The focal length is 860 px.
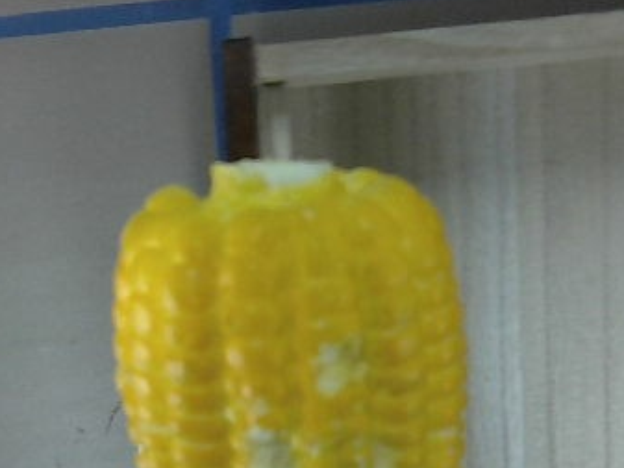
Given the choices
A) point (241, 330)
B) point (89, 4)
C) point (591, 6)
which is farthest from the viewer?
point (591, 6)

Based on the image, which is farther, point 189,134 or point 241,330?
point 189,134

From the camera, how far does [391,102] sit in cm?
38.8

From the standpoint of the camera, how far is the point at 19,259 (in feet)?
1.266

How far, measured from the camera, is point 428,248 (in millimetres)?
125

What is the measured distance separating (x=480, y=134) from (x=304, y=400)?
0.956 ft

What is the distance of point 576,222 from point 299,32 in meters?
0.148

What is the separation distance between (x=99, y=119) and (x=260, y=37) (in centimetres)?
8.1

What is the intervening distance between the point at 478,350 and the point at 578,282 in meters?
0.053

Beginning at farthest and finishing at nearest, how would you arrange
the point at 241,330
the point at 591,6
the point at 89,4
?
the point at 591,6 > the point at 89,4 > the point at 241,330

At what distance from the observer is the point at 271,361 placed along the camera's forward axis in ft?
0.370

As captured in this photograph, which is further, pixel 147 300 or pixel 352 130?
pixel 352 130

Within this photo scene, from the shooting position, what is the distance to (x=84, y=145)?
384 mm

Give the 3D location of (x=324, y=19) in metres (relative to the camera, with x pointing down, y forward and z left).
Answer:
(-0.095, 0.392, -0.005)

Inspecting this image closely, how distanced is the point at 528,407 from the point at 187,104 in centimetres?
20.5

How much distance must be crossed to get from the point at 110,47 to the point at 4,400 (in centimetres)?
17.1

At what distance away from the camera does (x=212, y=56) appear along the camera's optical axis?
1.273ft

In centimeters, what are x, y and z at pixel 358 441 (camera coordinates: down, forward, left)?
(2.8, 11.7, -0.6)

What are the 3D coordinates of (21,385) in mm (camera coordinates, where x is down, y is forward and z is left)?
(72, 392, 137)

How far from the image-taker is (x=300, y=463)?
115 mm

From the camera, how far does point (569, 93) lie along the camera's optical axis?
391mm

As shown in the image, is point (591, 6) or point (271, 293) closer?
point (271, 293)

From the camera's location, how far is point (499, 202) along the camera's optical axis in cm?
38.8
